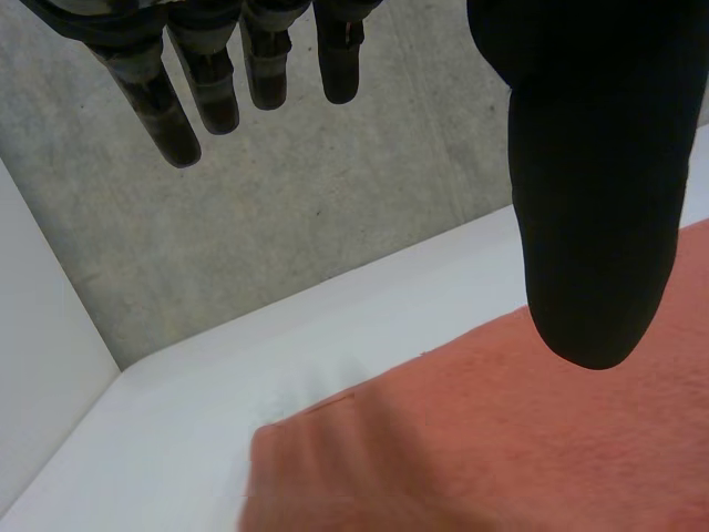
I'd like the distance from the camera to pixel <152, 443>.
14.9 inches
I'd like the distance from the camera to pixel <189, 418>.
15.7 inches
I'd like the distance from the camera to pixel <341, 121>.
24.9 inches
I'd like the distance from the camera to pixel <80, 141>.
22.8 inches
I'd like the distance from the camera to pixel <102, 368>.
23.0 inches
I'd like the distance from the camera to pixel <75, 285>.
24.1 inches
